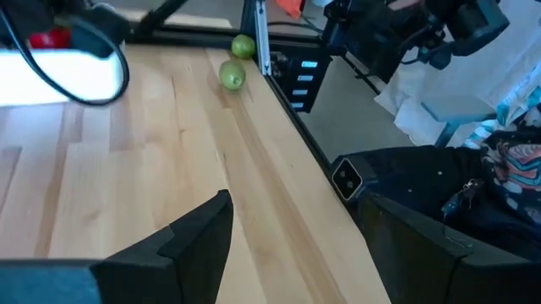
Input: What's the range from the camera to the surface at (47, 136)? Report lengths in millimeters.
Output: 336 millimeters.
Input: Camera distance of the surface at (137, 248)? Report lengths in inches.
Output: 2.4 inches.
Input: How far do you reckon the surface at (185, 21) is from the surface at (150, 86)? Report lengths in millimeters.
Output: 278 millimeters.
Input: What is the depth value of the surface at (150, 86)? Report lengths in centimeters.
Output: 45.6 centimeters.
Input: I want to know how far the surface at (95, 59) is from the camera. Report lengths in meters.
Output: 0.340 meters.
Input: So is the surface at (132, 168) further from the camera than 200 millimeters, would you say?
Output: Yes.
